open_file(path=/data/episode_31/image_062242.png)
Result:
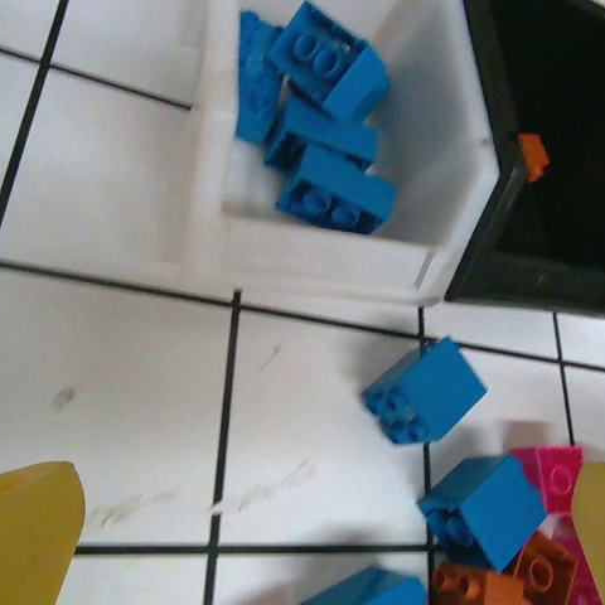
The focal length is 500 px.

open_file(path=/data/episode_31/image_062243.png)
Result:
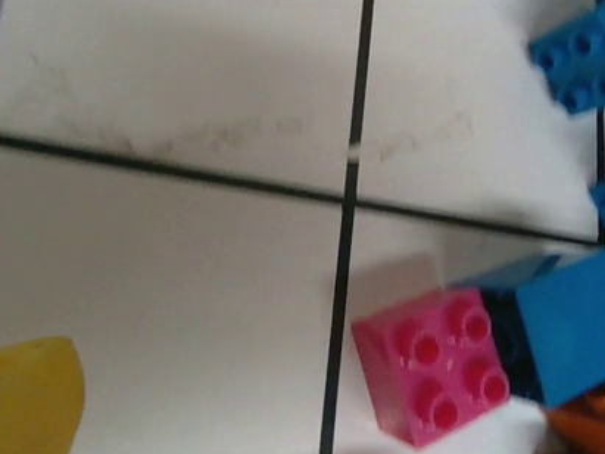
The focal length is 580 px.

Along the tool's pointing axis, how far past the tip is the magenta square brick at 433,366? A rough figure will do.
Approx. 37 mm.
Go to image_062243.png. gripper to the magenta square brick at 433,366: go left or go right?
Right.
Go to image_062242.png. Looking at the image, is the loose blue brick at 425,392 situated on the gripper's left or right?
Right.
